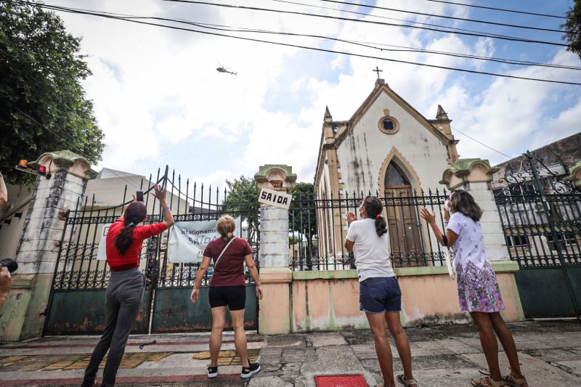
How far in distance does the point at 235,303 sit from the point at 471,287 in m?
2.62

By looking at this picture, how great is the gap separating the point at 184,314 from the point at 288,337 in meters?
2.41

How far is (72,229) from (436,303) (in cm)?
871

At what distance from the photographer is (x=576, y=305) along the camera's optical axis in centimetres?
595

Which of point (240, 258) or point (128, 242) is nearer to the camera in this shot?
point (128, 242)

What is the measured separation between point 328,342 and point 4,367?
4.85 metres

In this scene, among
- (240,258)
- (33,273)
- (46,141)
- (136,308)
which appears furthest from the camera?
(46,141)

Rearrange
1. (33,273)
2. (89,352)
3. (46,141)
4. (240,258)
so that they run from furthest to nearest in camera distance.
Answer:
(46,141) → (33,273) → (89,352) → (240,258)

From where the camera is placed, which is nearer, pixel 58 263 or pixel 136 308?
pixel 136 308

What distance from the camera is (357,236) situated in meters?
2.85

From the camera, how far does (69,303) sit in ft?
19.3

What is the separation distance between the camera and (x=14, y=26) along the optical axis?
366 inches

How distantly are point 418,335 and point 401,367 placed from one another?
2.01m

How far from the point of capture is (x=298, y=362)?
348 centimetres

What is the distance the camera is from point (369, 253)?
9.05 feet

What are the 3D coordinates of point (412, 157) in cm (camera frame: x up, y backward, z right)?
(165, -1208, 565)

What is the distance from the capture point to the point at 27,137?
9.19 meters

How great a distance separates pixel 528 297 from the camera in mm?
6039

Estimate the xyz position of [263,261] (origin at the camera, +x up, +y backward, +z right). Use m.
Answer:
(-1.48, -5.68, -0.60)

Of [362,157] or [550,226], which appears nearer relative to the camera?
[550,226]

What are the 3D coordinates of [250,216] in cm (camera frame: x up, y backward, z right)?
(-57, -639, -97)

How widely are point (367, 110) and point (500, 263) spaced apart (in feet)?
30.1

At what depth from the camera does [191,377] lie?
3.07m
